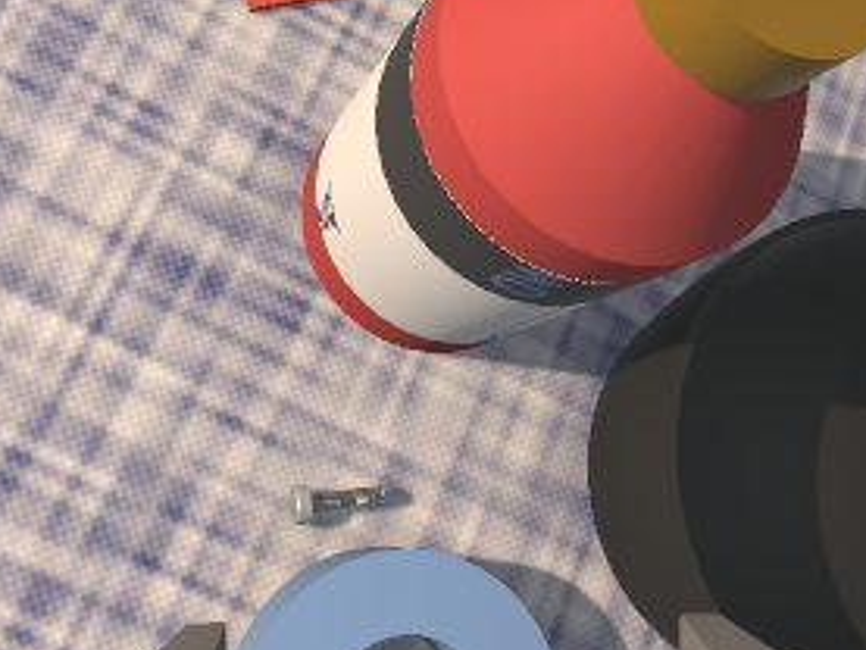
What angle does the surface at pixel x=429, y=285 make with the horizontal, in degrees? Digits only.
90
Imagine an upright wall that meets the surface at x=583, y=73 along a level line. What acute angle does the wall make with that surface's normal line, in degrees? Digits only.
57
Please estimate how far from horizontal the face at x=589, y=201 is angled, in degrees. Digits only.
57
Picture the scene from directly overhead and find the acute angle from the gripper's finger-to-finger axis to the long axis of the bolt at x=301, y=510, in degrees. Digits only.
6
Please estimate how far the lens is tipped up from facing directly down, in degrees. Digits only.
21
